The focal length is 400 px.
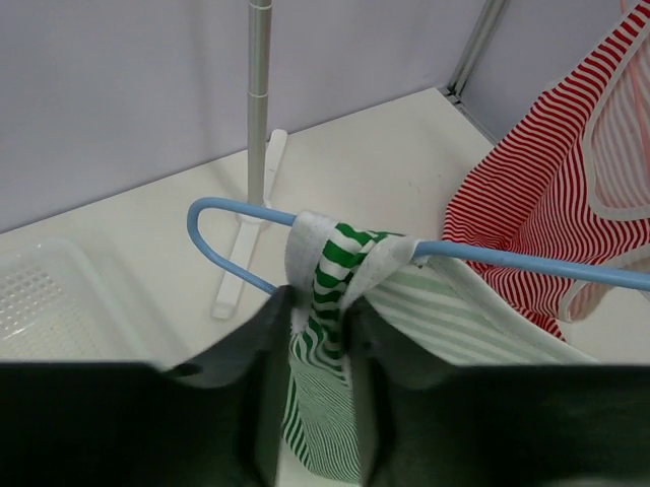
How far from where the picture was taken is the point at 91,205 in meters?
0.631

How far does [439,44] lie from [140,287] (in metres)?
0.707

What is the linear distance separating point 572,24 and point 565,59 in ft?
0.179

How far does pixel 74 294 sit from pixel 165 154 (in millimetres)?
253

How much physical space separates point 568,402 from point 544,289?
0.482m

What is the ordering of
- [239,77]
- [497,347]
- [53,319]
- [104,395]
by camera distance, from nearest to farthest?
[104,395], [497,347], [53,319], [239,77]

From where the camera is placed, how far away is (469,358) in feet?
0.508

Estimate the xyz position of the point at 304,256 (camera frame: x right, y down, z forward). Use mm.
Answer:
(-8, 3, 135)

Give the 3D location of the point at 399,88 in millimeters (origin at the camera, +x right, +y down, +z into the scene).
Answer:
(153, -333, 828)

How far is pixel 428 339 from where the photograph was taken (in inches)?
6.09

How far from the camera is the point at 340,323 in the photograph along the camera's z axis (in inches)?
5.55

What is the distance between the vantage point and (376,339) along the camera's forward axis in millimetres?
94

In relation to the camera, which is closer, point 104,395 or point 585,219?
point 104,395

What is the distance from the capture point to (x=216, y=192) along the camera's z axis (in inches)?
26.47

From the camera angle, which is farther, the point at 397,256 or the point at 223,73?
the point at 223,73

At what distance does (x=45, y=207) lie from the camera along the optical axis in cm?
59.5

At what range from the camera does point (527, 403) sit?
32mm
